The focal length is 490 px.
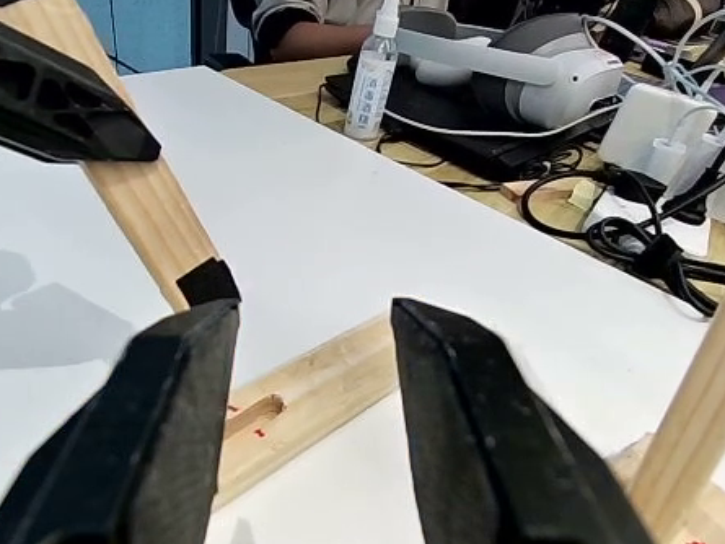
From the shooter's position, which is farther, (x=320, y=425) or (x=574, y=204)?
(x=574, y=204)

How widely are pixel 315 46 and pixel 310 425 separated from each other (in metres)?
0.934

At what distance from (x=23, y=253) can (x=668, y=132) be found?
0.560 metres

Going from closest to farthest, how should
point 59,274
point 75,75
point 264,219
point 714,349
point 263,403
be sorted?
point 75,75 < point 714,349 < point 263,403 < point 59,274 < point 264,219

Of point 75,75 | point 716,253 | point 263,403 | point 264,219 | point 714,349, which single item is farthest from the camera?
point 716,253

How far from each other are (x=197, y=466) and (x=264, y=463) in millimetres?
139

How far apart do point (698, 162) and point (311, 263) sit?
0.374 metres

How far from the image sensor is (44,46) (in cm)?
13.1

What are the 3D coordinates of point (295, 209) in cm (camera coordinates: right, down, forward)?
(-5.3, -4.9, 38.6)

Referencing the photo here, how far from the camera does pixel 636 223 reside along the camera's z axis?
43.3 cm

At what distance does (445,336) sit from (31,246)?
301 mm

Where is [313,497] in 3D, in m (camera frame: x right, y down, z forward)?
(-0.021, 0.095, 0.205)

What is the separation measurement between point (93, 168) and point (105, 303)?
0.132 metres

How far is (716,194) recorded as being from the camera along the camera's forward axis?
47.1 cm

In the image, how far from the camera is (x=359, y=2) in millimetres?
1055

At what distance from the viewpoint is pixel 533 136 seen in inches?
22.08

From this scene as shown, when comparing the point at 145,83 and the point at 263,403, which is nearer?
the point at 263,403

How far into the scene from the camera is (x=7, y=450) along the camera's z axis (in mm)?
189

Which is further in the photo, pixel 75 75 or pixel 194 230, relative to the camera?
pixel 194 230

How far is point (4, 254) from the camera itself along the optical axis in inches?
10.89

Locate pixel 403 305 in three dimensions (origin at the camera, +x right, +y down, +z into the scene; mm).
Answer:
(8, 7, 104)

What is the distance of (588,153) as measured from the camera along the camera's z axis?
0.612 metres

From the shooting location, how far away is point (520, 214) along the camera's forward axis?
48.2 cm
